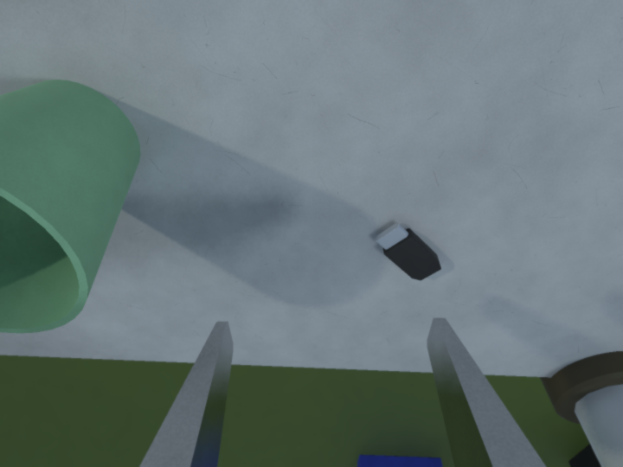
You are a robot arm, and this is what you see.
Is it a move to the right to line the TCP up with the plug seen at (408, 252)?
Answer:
Yes
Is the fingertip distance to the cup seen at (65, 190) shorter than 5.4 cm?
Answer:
No
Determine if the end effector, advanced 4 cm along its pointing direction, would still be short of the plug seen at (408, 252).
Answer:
Yes
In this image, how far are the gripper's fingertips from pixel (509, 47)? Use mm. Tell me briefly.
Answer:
Right now, pixel (509, 47) is 142 mm from the gripper tips.
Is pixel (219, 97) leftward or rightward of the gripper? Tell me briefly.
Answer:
From the hand's current position, pixel (219, 97) is to the left.
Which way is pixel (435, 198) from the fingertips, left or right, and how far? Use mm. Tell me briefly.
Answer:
In the left-right direction, pixel (435, 198) is displaced from the claw by 64 mm right.
